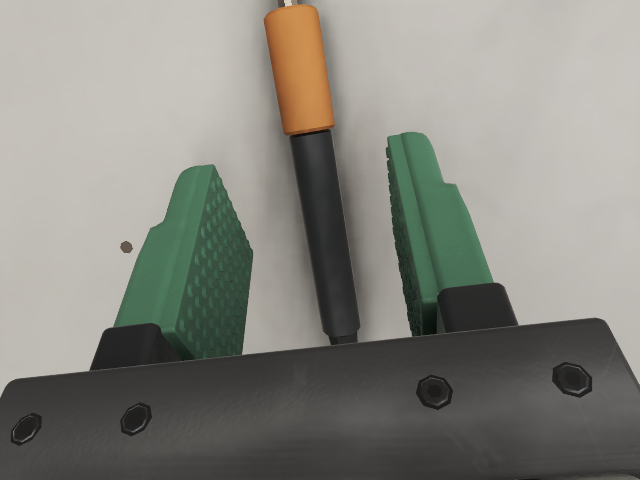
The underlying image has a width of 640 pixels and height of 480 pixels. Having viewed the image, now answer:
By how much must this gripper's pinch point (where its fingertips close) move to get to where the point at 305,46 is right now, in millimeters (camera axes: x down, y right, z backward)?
(-49, -2, -9)

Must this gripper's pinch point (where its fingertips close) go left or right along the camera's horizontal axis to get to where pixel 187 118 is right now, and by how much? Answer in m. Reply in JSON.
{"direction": "left", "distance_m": 0.046}

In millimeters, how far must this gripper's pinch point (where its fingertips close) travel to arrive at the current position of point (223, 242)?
29

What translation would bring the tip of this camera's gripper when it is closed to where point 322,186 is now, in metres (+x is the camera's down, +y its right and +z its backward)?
(-0.007, 0.003, -0.020)

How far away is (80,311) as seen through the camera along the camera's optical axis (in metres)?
0.19

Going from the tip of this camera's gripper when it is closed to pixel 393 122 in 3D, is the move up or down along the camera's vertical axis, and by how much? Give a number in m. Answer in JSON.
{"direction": "up", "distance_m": 0.031}

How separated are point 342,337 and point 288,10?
11.2cm

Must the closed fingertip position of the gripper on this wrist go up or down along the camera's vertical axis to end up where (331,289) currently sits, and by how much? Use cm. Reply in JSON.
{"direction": "down", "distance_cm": 2.9}

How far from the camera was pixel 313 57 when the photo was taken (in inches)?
5.55

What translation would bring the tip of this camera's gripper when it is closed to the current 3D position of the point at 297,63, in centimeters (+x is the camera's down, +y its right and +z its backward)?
(-4.4, -0.5, -0.9)

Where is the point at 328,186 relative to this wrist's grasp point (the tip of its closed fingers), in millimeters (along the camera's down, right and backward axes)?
(-7, 5, -21)

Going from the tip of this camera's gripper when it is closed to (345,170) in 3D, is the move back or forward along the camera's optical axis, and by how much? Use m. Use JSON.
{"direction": "forward", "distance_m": 0.034}

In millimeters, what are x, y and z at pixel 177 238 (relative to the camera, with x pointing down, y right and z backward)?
(0, -32, -101)

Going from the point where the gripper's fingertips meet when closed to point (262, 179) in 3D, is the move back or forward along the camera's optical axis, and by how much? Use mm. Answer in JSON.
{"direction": "forward", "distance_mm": 38}

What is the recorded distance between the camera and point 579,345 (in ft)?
0.20

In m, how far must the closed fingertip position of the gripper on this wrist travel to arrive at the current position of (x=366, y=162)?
0.04

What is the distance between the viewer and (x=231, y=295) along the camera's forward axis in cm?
12.0

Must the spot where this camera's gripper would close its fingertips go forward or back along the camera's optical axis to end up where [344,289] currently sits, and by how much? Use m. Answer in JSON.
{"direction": "forward", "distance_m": 0.030}
